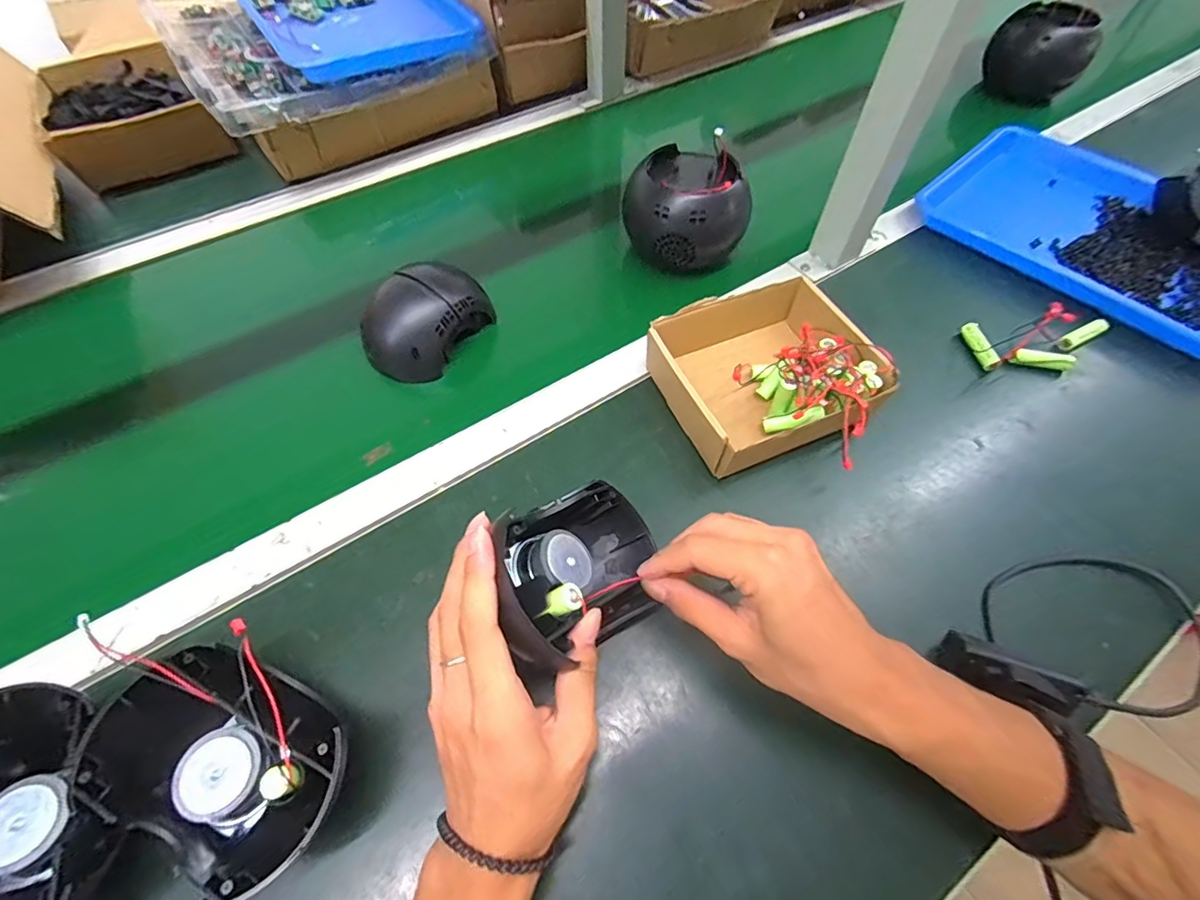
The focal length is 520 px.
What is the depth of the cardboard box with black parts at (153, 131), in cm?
67.4
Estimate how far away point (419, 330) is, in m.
0.452
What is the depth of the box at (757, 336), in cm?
44.5
